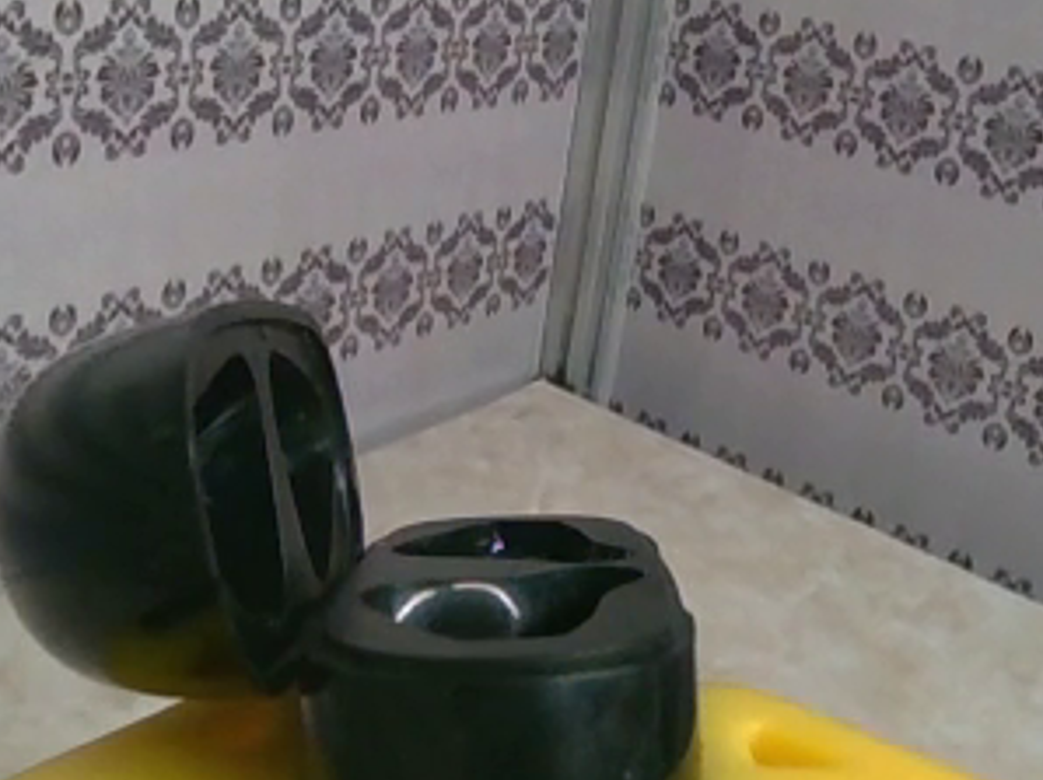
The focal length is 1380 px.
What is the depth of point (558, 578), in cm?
8.0
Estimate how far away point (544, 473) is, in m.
0.730
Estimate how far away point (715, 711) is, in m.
0.081
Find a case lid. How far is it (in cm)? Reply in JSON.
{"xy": [169, 470], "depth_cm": 6.5}
